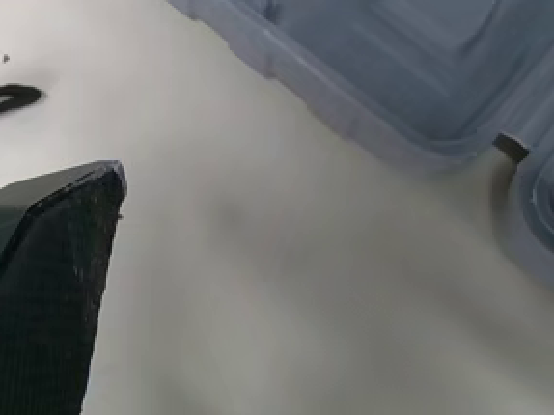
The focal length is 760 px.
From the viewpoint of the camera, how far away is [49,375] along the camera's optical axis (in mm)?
79

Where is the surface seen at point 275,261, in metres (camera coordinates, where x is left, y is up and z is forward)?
(0.000, -0.012, 0.170)

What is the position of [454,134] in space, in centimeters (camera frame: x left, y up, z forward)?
(-4.2, 1.7, 17.7)

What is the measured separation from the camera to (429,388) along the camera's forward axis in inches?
6.47

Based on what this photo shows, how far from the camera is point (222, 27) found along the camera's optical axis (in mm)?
183

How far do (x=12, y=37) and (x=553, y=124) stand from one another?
0.430 feet

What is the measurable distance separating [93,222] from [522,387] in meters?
0.111

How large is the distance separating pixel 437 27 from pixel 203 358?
0.099 m

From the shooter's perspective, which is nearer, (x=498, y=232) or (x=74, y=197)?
(x=74, y=197)

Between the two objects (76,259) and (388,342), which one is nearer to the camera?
(76,259)

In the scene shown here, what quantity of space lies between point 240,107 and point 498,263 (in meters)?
0.071

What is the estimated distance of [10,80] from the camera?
0.586 feet

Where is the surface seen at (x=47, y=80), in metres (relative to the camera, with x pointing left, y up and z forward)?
(0.054, 0.030, 0.179)

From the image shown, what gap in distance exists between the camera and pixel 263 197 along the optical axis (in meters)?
0.175

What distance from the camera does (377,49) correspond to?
18.3 cm

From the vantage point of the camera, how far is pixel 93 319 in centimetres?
9.5

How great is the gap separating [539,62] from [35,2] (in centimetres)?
12.7

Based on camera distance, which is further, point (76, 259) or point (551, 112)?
point (551, 112)

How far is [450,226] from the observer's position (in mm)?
178

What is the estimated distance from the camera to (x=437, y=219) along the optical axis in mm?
179

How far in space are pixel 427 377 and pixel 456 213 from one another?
0.039m
